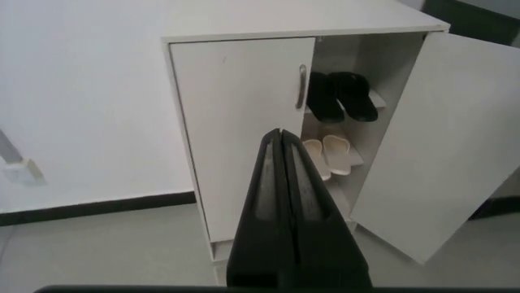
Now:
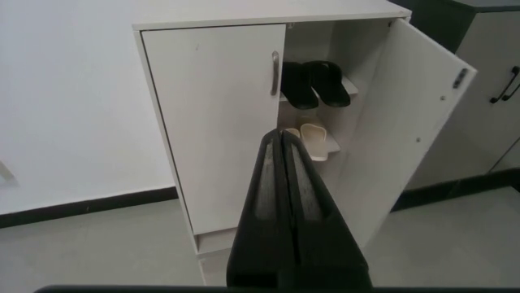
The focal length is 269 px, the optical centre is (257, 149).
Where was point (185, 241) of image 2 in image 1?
[201, 247]
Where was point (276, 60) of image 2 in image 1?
[303, 73]
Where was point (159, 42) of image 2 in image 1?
[187, 54]
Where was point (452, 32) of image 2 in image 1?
hidden
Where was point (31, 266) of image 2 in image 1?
[56, 261]
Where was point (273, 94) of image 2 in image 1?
[298, 107]
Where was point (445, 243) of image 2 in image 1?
[475, 268]
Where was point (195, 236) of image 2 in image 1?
[211, 243]
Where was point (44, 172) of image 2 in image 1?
[72, 171]
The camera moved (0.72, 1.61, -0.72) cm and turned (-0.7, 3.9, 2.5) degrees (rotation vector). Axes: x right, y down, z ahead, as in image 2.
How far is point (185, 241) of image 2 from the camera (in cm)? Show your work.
Match in image 1: (201, 247)
Lens distortion: small
Without the rotation = (201, 247) rotated by (0.7, -3.9, -2.5) degrees = (186, 248)
Shift in y = 248 − 241 = 7 px, too small to triangulate
Depth ≈ 82.0 cm
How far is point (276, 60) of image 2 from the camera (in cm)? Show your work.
Match in image 1: (303, 73)
Lens distortion: small
Without the rotation = (303, 73) rotated by (0.7, -3.9, -2.5) degrees = (281, 69)
Shift in y = 69 − 60 = 9 px, too small to triangulate
Depth ≈ 42.6 cm
